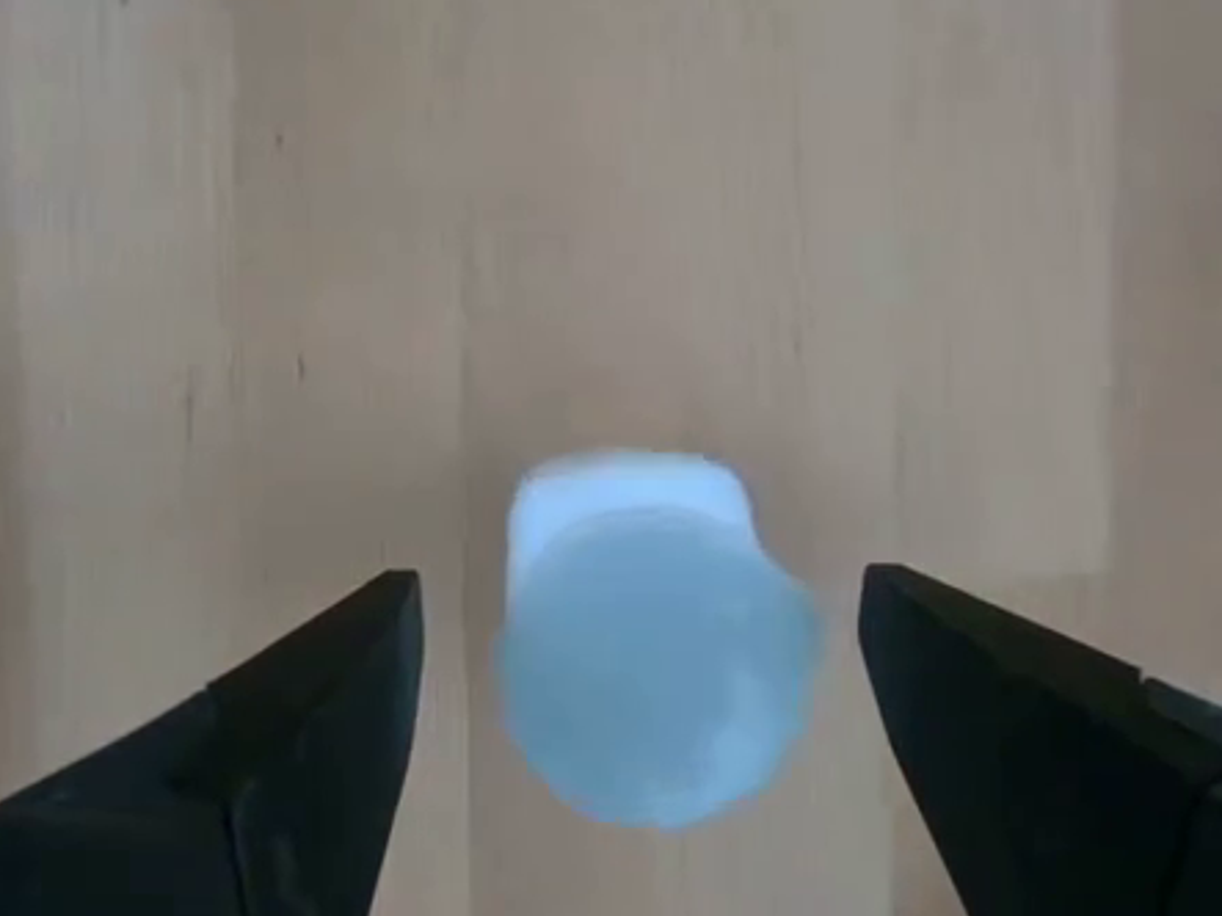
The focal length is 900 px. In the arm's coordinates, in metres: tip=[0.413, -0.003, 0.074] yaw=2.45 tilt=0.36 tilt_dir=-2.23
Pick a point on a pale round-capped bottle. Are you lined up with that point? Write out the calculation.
Pale round-capped bottle: pixel (655, 644)
Going straight down, the gripper lands at: (659, 613)
Offset right in the picture ≈ 0.000 m
Offset up in the picture ≈ -0.004 m
Picture right, in the arm's axes = (cos(yaw), sin(yaw)) = (cos(2.45), sin(2.45)) = (-0.770, 0.638)
Picture up, in the arm's axes = (-sin(yaw), cos(yaw)) = (-0.638, -0.770)
Move = offset right × picture right + offset up × picture up = 0.000 × (-0.770, 0.638) + (-0.004) × (-0.638, -0.770) = (0.003, 0.003) m
Goal = tip + move = (0.413, -0.003) + (0.003, 0.003) = (0.416, 0.000) m
Length of the move = √(0.003² + 0.003²) = 0.004 m
Lined up (within 0.02 m)? 0.004 < 0.02, so yes
